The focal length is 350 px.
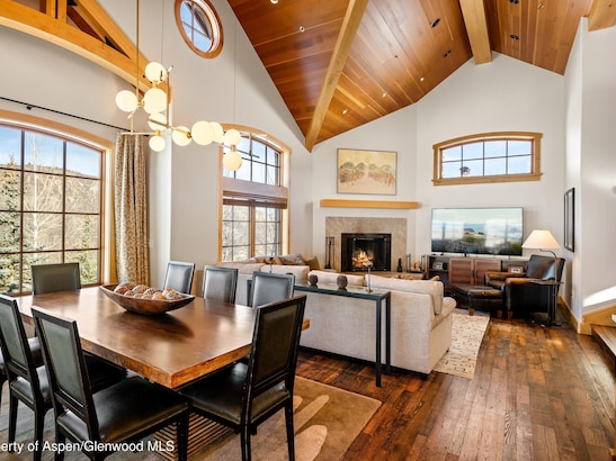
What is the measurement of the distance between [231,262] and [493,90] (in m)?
6.56

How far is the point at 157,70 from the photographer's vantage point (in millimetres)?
2498

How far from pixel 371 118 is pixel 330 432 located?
6868 millimetres

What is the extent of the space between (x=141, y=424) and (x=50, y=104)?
3518 mm

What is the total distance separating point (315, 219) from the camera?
7661mm

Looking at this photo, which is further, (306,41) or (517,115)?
(517,115)

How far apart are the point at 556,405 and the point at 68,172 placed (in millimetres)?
5259

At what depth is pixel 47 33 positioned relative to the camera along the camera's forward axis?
306 centimetres

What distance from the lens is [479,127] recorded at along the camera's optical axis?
7611 mm

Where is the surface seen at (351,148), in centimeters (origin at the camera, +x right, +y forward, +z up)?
(97, 788, 184)

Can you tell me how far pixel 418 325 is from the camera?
10.8ft

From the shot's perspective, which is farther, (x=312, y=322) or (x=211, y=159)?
(x=211, y=159)

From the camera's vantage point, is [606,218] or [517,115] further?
[517,115]

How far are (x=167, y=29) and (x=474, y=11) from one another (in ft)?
15.7

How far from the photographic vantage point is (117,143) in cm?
410

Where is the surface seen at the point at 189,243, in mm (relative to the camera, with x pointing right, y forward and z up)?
(-1619, 4649, -178)

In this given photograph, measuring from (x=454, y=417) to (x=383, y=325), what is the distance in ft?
3.28

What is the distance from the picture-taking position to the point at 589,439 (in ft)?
7.94

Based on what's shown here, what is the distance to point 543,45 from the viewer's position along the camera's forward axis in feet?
20.1

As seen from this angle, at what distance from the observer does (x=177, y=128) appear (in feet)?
8.87

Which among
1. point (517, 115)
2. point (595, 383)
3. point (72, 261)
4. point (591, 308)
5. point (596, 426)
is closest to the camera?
point (596, 426)

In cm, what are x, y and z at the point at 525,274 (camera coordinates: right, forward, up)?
(374, 625, -77)

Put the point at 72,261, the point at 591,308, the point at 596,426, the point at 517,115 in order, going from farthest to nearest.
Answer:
1. the point at 517,115
2. the point at 591,308
3. the point at 72,261
4. the point at 596,426
